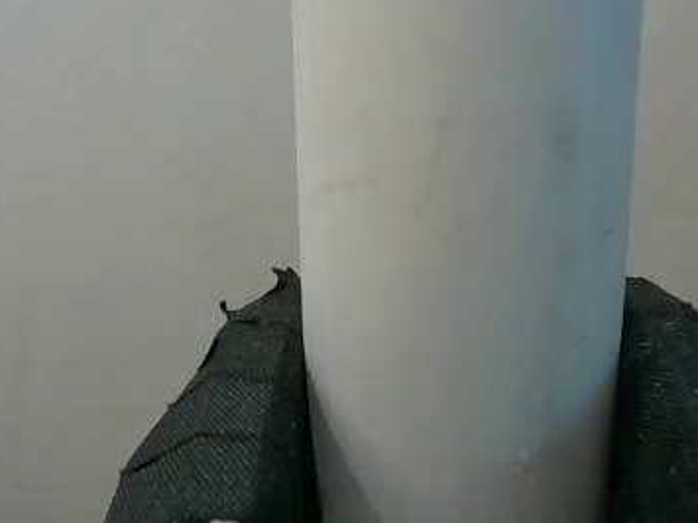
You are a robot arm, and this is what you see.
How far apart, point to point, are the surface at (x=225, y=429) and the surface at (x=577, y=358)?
3.1 cm
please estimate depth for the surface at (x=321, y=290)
7.5 cm
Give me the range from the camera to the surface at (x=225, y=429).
6.9 cm
